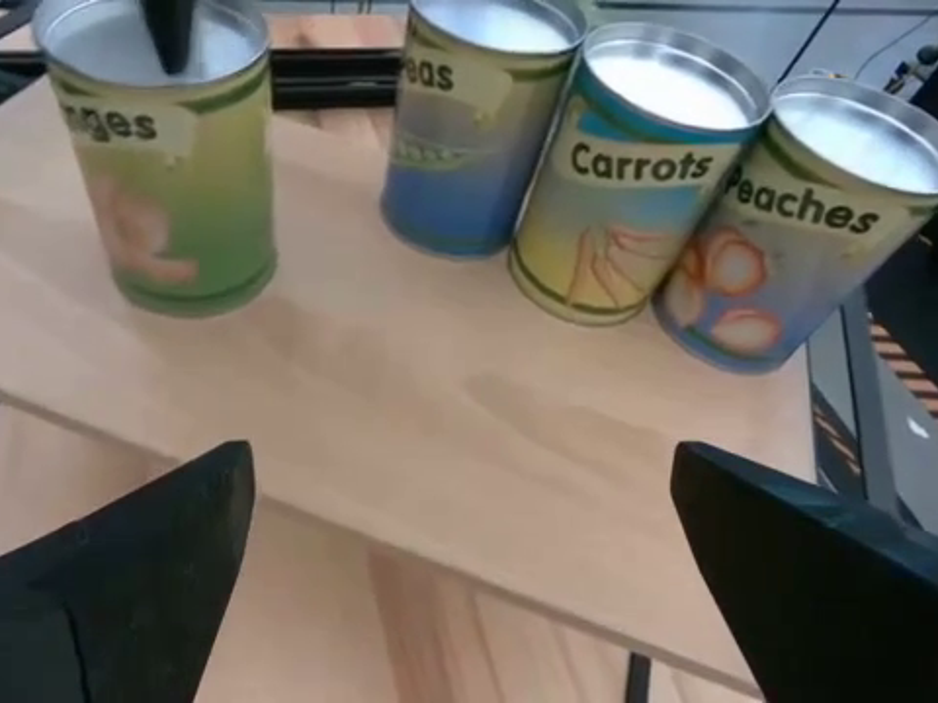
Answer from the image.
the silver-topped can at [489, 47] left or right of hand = right
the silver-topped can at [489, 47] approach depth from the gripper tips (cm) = 14
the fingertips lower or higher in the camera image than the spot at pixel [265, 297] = lower
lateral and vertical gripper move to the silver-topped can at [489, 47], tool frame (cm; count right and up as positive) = [1, 8]
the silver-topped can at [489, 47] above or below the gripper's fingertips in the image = above
